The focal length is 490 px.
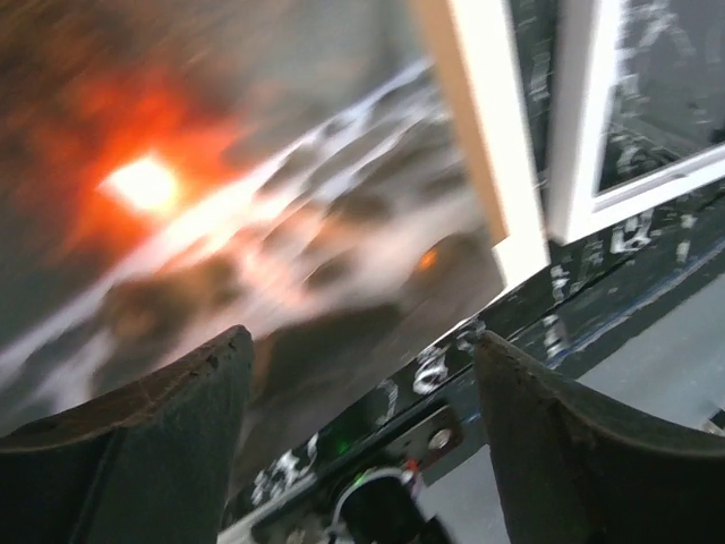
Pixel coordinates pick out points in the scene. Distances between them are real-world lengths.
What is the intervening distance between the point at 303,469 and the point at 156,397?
324 mm

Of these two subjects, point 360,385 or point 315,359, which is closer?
point 315,359

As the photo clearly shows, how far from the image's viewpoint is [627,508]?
0.061m

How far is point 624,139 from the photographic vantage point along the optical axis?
349mm

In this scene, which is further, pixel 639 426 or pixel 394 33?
pixel 394 33

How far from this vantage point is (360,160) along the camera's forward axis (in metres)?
0.263

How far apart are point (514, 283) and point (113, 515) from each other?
0.340 meters

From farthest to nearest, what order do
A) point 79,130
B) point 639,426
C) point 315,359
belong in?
1. point 315,359
2. point 79,130
3. point 639,426

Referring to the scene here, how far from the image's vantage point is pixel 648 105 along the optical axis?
1.125ft

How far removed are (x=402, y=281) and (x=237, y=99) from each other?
0.155 m

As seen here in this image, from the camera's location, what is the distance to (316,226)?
0.272 metres

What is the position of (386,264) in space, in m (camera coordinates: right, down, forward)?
(0.015, -0.005, 0.308)

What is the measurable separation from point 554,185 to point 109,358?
293 mm

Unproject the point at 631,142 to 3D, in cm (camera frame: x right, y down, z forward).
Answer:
(19.7, -9.5, 35.5)

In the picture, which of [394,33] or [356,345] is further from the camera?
[356,345]

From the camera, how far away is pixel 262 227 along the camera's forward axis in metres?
0.258

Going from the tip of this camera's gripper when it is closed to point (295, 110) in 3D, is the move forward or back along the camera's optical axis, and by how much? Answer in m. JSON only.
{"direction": "forward", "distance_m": 0.085}

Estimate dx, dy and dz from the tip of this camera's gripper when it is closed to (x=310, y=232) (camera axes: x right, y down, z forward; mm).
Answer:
(-28, -41, 123)

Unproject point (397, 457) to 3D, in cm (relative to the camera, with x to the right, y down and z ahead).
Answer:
(3.1, 16.4, 43.1)

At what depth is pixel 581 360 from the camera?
48.9cm

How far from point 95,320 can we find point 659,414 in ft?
2.354

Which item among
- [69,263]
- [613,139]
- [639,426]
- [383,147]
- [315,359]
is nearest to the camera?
[639,426]

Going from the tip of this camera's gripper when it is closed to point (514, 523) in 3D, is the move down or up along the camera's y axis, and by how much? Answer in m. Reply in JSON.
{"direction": "down", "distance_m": 0.037}

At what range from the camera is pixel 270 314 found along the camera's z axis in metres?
0.289

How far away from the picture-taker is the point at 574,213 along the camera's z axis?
328 mm

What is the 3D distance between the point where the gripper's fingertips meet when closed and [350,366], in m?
0.198
